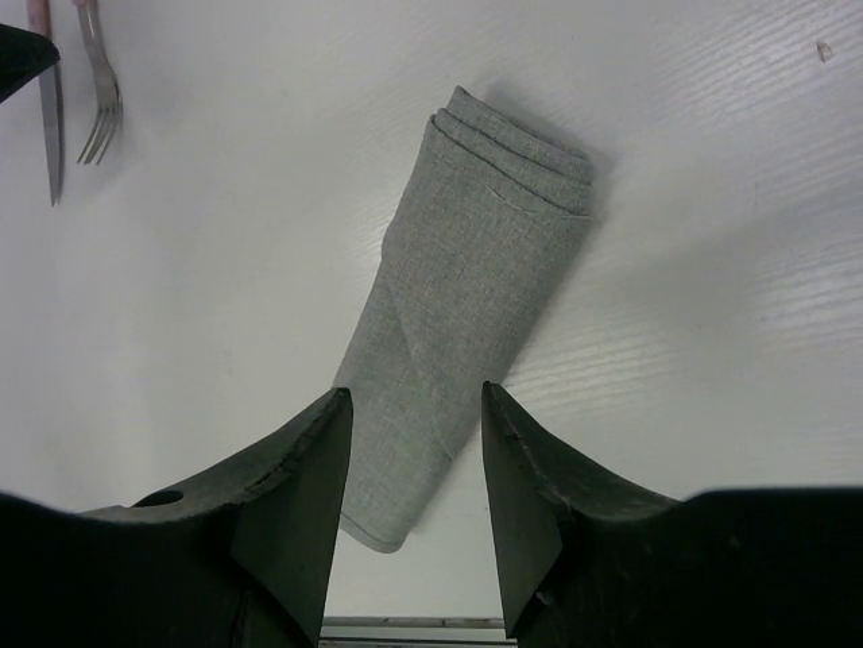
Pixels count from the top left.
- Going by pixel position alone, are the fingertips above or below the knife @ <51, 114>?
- Below.
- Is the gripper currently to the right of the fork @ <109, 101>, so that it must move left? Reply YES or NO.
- YES.
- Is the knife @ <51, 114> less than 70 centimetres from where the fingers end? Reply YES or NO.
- YES.
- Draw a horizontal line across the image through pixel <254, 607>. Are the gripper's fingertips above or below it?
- Above.
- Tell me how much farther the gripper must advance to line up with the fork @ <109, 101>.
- ~0.270 metres.
